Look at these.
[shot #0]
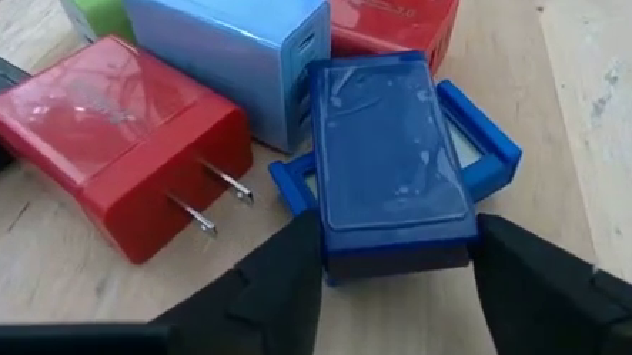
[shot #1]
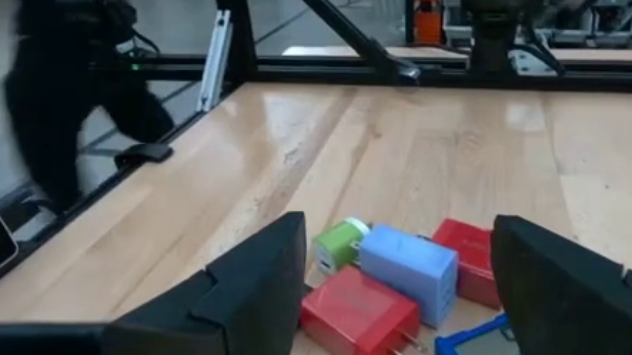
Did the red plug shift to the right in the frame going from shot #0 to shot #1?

yes

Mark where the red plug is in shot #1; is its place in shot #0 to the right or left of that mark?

left

